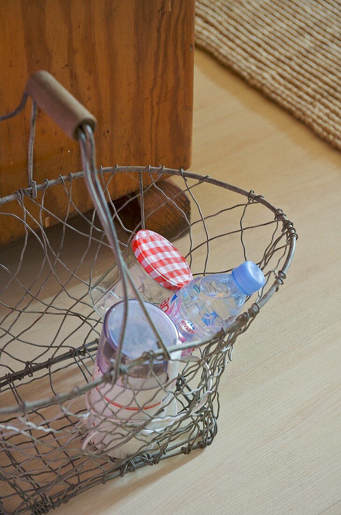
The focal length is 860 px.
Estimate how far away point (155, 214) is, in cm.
116.4
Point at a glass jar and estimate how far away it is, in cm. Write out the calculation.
Pixel: (141, 376)
Endpoints: (125, 418), (146, 302)
Apparent size = √((146 − 125)² + (418 − 302)²) = 118 px
Physical size ≈ 11.3 cm
Depth = focal length × physical size / apparent size = 860 × 11.3 / 118 = 82.4 cm
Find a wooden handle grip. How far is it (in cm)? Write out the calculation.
Pixel: (58, 103)
Endpoints: (30, 76), (93, 130)
Apparent size = √((93 − 30)² + (130 − 76)²) = 83 px
Physical size ≈ 6.7 cm
Depth = focal length × physical size / apparent size = 860 × 6.7 / 83 = 69.4 cm
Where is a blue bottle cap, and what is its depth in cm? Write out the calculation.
Pixel: (249, 277)
Endpoints: (239, 265), (258, 289)
Apparent size = √((258 − 239)² + (289 − 265)²) = 31 px
Physical size ≈ 3.0 cm
Depth = focal length × physical size / apparent size = 860 × 3.0 / 31 = 83.2 cm
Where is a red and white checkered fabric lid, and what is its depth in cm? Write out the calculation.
Pixel: (161, 260)
Endpoints: (135, 233), (185, 284)
Apparent size = √((185 − 135)² + (284 − 233)²) = 71 px
Physical size ≈ 7.8 cm
Depth = focal length × physical size / apparent size = 860 × 7.8 / 71 = 94.5 cm
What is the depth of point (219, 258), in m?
1.205
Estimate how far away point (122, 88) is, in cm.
103.2
